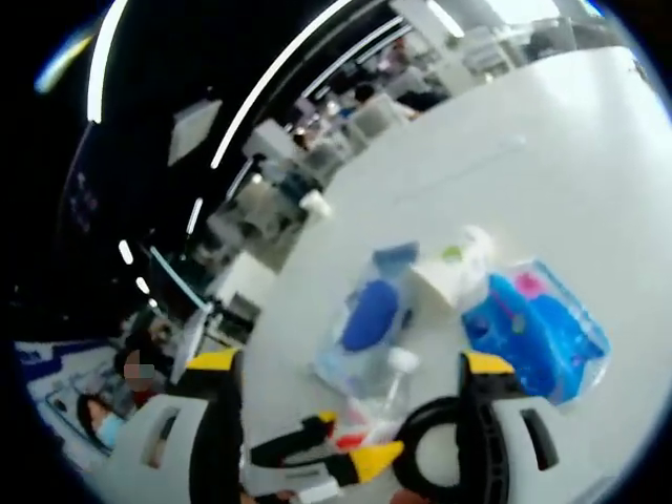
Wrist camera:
I wonder if point (290, 311) is further away from the camera than point (257, 119). True or false?
false
Is point (475, 268) less than 0.3 meters away from where the picture was taken? True or false?
true
Order point (317, 389) and point (448, 88) by distance to the camera: which is closest? Answer in a sentence.
Comparing point (317, 389) with point (448, 88), the nearer to the camera is point (317, 389).
How far does point (222, 394) lie from the point of view of this shot? No need to be exact. Answer in a sentence.
From the lens, point (222, 394) is about 0.06 meters away.
Say the depth of point (437, 96). No need to be exact. Answer in a sentence.
From the viewpoint of this photo, point (437, 96) is 1.75 meters away.
